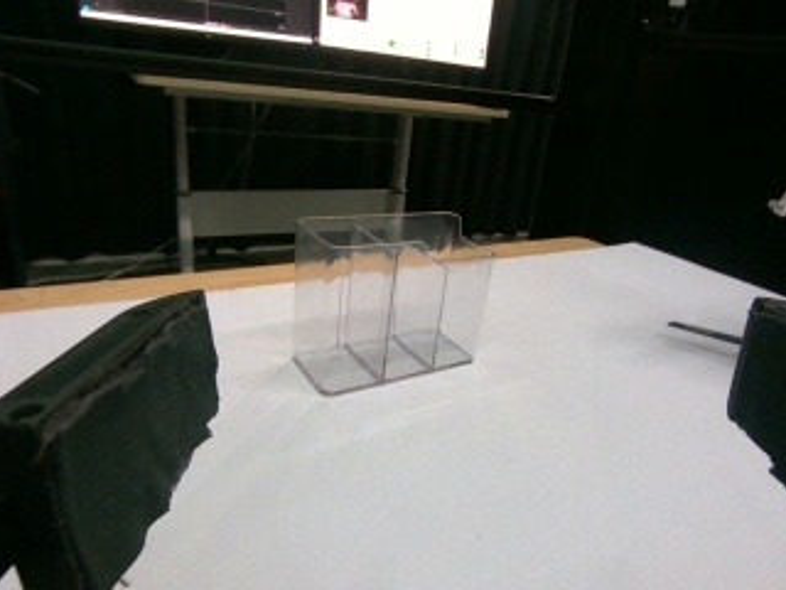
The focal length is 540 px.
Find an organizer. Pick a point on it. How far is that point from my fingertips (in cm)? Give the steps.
Where the fingertips would meet: at (467, 331), depth ≈ 11.4 cm
Organizer: at (391, 271), depth ≈ 33.4 cm
Ahead = object depth - fingertip depth = 33.4 - 11.4 = 22.0 cm
Right of the fingertips ≈ -2.9 cm
Down from the fingertips ≈ -2.3 cm
Total distance = sqrt(ahead^2 + right^2 + down^2) = sqrt(22.0^2 + (-2.9)^2 + (-2.3)^2) = 22.3 cm
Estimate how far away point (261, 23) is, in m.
1.546
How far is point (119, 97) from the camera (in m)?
1.845
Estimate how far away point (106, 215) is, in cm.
198.6
